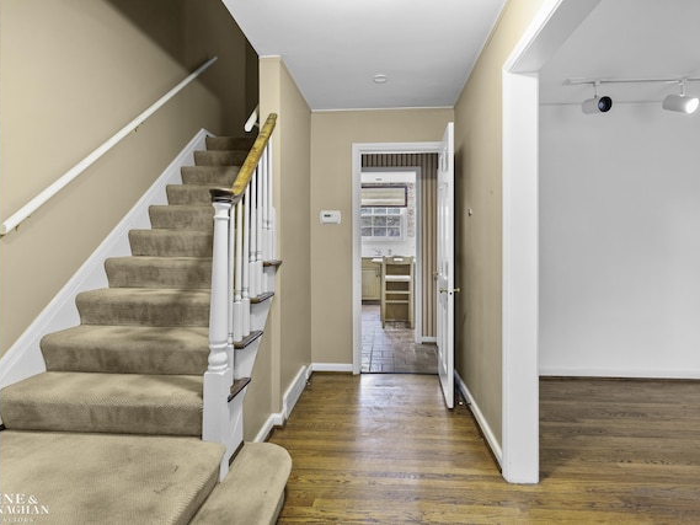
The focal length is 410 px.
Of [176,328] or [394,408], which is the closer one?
[176,328]

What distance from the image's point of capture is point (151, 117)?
9.86 feet

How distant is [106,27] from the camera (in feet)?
8.46

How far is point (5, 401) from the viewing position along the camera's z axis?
5.73 ft

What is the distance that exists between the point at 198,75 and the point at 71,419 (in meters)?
2.99

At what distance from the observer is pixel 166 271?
251 cm

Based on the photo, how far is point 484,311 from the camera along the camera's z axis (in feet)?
8.07

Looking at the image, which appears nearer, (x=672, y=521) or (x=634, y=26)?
(x=672, y=521)

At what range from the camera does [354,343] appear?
145 inches

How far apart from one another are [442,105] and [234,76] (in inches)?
92.2

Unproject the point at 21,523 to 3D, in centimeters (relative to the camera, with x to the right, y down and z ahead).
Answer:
(-92, 73, 119)

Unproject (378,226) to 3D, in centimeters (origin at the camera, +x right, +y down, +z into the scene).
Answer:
(58, -72, 837)

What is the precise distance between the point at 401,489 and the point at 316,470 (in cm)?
45

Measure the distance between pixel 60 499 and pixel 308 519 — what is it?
2.96ft

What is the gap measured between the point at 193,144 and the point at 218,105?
0.75 meters

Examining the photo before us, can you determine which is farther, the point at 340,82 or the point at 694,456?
the point at 340,82

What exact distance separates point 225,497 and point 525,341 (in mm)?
1469

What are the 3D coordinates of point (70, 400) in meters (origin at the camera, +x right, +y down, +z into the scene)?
(-1.14, 0.57, 1.74)

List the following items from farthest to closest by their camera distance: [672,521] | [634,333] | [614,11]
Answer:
[634,333] → [614,11] → [672,521]

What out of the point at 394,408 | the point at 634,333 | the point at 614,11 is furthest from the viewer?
the point at 634,333

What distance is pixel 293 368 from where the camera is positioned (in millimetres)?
3051

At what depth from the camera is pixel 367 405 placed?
297 centimetres

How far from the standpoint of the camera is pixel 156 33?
10.1 ft
